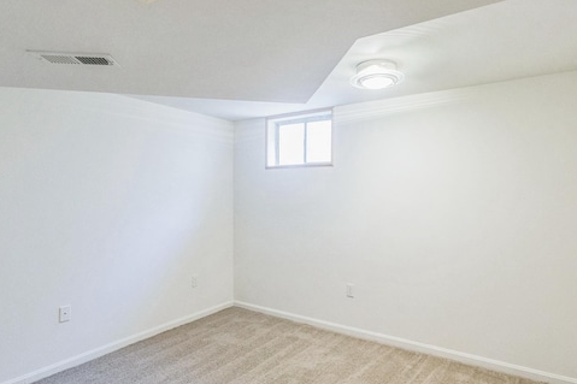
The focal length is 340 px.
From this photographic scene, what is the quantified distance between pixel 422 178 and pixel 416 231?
1.58 feet

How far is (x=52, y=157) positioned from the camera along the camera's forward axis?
2.76m

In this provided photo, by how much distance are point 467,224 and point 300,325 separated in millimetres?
2009

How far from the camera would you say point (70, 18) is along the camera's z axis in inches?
49.4

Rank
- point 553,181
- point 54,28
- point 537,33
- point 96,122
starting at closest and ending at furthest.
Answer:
point 54,28 < point 537,33 < point 553,181 < point 96,122

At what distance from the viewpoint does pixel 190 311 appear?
152 inches

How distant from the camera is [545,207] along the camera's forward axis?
7.85 feet

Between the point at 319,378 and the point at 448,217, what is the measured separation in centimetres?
166

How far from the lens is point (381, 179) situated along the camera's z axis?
318cm

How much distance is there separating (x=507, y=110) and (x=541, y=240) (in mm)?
1035

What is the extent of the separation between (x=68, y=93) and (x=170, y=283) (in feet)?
6.64

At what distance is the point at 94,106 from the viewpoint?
3.00 metres

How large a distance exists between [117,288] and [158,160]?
125cm

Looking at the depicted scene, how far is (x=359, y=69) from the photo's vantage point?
2.29 meters

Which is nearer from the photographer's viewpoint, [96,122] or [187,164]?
[96,122]

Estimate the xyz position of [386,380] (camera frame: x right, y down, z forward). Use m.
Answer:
(0.74, 1.41, 2.52)

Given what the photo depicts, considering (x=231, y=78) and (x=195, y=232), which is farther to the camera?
(x=195, y=232)

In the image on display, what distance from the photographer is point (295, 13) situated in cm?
118

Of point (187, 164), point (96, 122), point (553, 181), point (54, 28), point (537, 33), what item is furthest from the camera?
point (187, 164)

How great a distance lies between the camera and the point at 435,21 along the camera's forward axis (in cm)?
164

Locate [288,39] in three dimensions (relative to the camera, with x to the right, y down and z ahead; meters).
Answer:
(0.00, -0.65, 1.40)

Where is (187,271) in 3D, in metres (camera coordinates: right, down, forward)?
(-1.10, 0.87, 3.83)

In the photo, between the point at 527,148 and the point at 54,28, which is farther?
the point at 527,148
